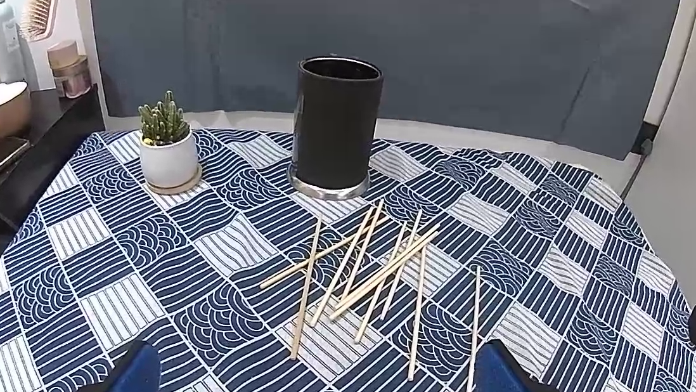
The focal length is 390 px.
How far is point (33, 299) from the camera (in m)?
0.346
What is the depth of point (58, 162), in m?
0.529
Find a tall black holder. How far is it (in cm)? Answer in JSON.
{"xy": [340, 91], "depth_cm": 42.2}
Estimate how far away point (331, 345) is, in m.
0.351
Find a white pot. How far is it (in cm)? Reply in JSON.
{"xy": [167, 165], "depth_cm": 46.6}
